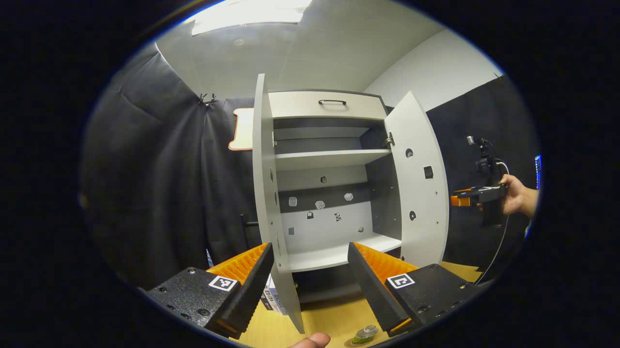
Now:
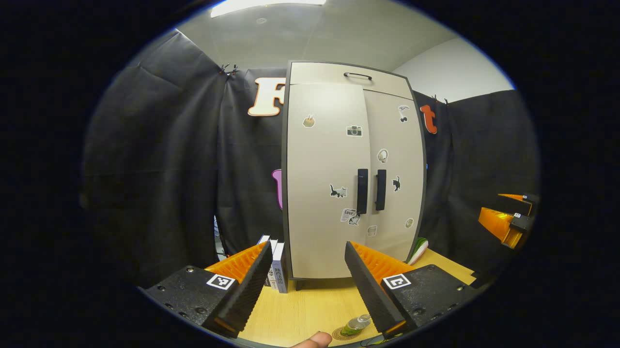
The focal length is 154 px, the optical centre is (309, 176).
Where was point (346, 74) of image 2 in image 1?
[320, 102]
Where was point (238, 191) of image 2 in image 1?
[227, 224]
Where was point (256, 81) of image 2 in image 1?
[235, 112]
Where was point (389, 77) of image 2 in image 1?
[363, 98]
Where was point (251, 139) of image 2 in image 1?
[234, 174]
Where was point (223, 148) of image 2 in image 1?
[207, 182]
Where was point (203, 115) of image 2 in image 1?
[185, 149]
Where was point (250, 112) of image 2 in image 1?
[230, 146]
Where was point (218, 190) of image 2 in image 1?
[207, 225]
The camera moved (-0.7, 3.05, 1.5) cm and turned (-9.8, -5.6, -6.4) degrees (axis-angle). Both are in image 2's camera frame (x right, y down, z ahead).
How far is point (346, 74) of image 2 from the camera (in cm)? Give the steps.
Match in image 1: (320, 102)
Lens distortion: too large to triangulate
Depth ≈ 45.8 cm
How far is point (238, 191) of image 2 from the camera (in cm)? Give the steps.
Match in image 1: (227, 224)
Lens distortion: too large to triangulate
Depth ≈ 78.1 cm
